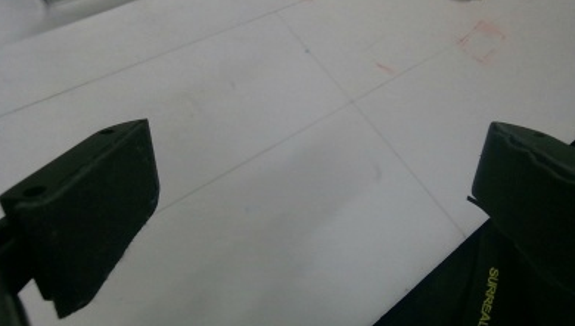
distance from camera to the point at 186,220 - 17 centimeters
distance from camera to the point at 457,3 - 27 centimeters
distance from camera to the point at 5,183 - 16 centimeters
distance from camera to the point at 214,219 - 17 centimeters
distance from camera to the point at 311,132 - 20 centimeters
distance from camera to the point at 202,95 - 20 centimeters
